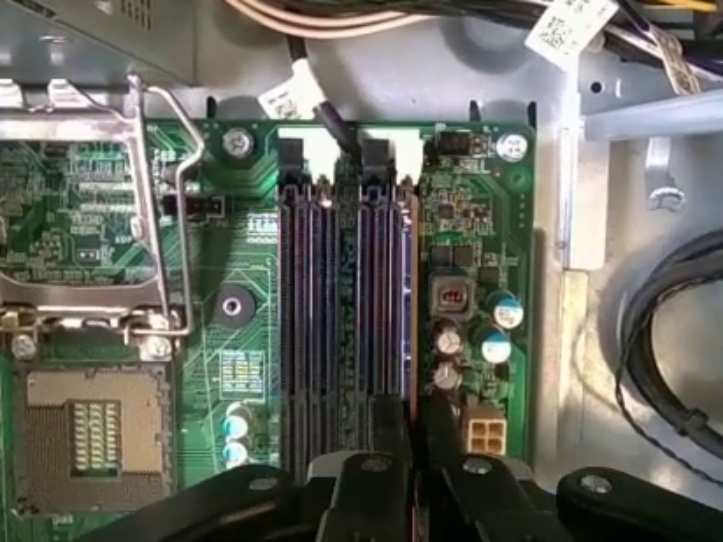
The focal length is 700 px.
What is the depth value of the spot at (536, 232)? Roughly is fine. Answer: 19 cm
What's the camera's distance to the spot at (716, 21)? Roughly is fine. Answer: 16 cm
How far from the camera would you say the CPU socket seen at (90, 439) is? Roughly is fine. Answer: 19 cm
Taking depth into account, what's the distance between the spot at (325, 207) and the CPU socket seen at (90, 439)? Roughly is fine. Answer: 9 cm
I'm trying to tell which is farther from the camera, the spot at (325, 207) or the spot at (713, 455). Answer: The spot at (713, 455)
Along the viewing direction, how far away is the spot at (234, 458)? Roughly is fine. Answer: 19 cm
